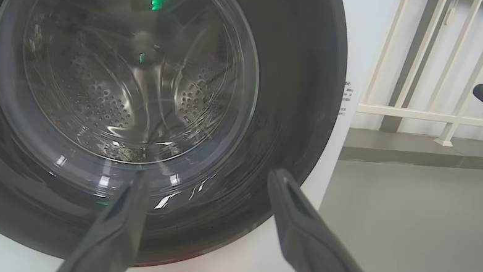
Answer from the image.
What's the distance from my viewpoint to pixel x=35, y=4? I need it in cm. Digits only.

30.3

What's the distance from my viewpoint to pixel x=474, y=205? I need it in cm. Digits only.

134.0

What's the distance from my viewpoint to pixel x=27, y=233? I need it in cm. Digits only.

34.9

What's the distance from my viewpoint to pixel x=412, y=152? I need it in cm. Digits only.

163.1

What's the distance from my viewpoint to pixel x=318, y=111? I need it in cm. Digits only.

38.5

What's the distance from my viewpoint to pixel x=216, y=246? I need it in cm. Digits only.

43.4

